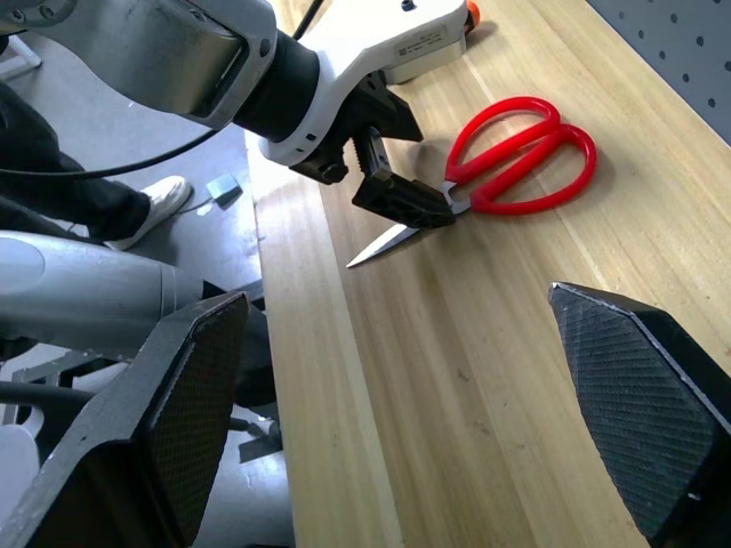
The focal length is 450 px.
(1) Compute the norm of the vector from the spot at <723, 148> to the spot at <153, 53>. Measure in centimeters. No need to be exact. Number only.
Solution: 28
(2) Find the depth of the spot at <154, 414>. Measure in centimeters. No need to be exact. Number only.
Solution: 6
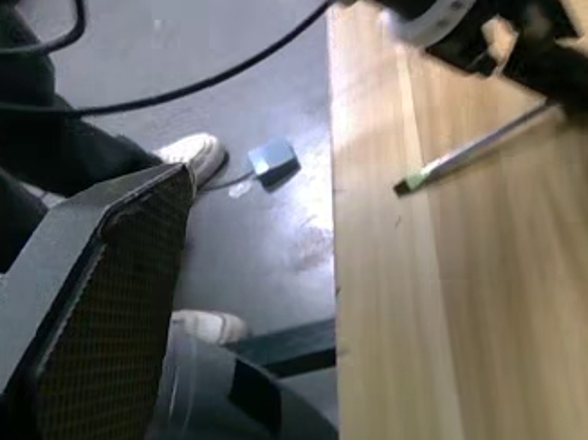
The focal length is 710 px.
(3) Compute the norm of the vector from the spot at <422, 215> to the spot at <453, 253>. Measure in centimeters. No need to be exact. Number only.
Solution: 3
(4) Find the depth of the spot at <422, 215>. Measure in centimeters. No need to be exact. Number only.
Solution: 35
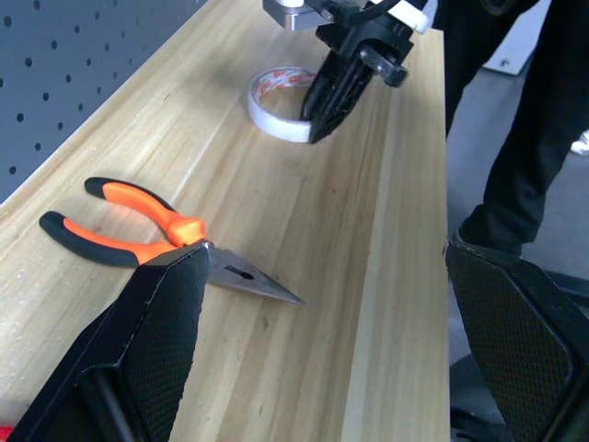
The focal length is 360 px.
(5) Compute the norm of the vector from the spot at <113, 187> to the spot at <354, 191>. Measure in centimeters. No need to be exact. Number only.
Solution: 16
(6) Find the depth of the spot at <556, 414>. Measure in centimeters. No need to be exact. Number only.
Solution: 6
